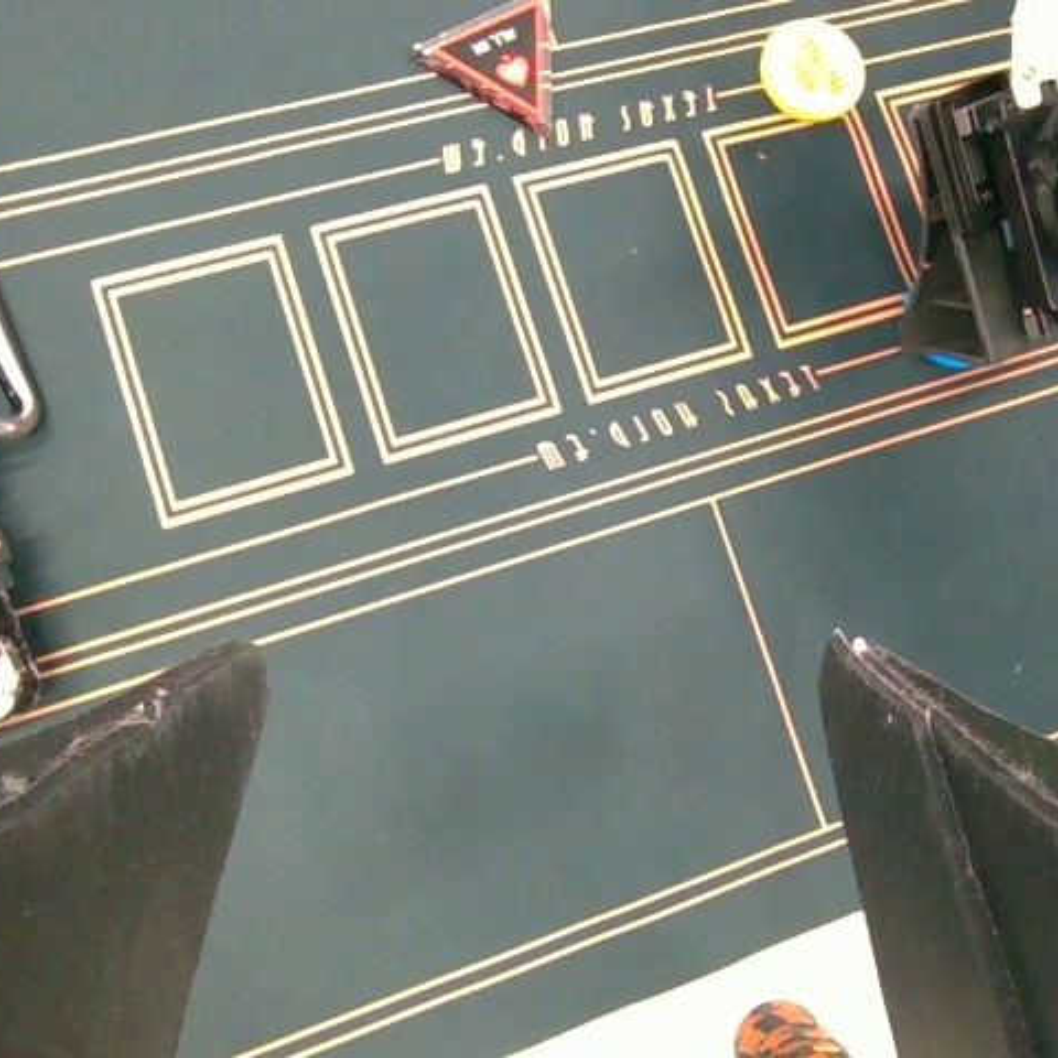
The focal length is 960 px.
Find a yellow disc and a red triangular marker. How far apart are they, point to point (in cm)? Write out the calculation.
Yellow disc: at (807, 56), depth ≈ 45.1 cm
Red triangular marker: at (490, 54), depth ≈ 42.5 cm
Offset across the image ≈ 14.9 cm
Depth offset = 45.1 - 42.5 = 2.6 cm
Straight-line distance = √(offset across the image² + depth offset²) = √(14.9² + 2.6²) = 15.1 cm
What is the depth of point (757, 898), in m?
0.403
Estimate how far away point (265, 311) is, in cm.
40.1
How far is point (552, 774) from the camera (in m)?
0.396
